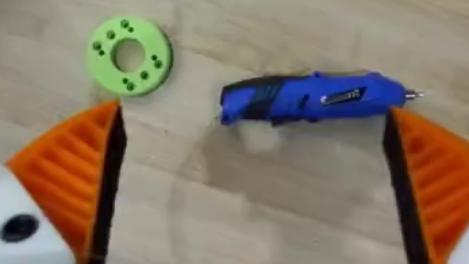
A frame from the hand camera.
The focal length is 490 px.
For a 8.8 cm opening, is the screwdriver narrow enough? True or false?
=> true
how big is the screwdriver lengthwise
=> That's around 20.5 cm.
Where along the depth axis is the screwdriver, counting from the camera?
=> It's 52.1 cm away.
